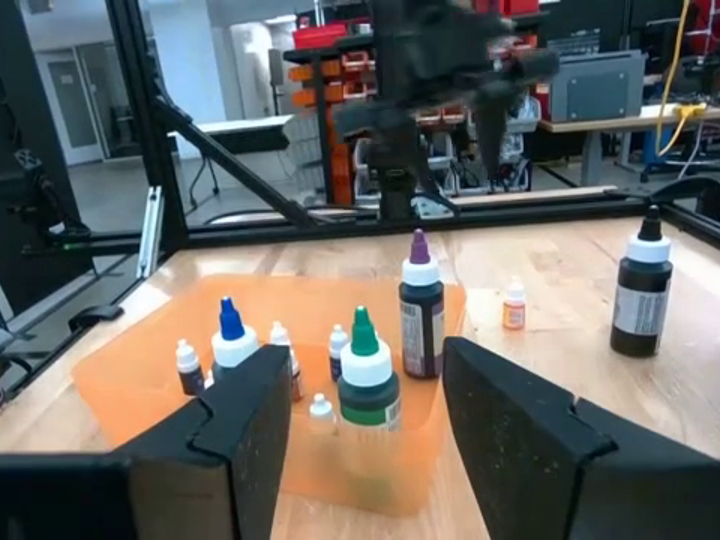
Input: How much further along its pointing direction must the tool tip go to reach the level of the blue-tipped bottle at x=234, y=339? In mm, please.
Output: 170 mm
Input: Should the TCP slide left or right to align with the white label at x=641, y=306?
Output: right
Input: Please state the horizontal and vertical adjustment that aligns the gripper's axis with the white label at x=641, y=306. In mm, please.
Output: right by 238 mm, down by 101 mm
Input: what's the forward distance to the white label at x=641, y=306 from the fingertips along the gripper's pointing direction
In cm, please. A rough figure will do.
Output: 25 cm
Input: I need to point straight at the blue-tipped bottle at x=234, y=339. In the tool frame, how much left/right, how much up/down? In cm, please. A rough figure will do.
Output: left by 6 cm, down by 9 cm
